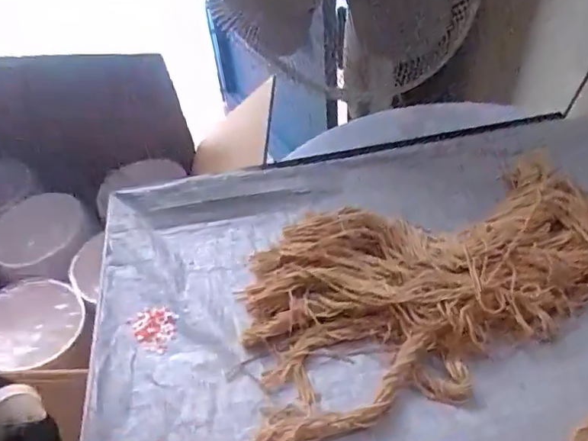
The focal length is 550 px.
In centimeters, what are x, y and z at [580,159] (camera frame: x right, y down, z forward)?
(34.3, -7.2, 65.5)

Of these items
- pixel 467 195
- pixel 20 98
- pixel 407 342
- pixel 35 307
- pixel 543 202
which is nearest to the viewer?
pixel 407 342

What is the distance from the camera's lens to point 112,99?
0.92m

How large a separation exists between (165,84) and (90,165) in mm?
231

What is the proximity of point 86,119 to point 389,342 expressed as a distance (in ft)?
2.26

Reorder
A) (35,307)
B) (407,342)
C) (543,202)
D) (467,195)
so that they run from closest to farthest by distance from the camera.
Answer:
(407,342)
(543,202)
(467,195)
(35,307)

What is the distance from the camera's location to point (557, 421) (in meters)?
0.45

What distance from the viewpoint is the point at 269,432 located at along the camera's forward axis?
0.46m

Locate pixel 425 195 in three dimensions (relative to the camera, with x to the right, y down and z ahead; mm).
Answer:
(156, -29, 651)

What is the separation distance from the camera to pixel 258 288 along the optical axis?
1.826 ft

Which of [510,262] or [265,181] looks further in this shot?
[265,181]

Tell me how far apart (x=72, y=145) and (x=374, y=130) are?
549mm

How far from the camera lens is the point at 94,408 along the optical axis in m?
0.49

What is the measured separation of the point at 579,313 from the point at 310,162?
340 mm

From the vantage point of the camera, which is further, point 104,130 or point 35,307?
point 104,130

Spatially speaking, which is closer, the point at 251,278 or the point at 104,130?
the point at 251,278

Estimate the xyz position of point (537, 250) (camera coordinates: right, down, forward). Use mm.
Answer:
(232, 29, 518)

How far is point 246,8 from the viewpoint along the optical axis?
0.76 metres

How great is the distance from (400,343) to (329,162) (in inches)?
10.45

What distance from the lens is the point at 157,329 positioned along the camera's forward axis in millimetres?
547

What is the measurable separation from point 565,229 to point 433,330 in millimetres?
169

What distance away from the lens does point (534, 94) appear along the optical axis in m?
1.08

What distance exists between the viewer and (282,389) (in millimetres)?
489
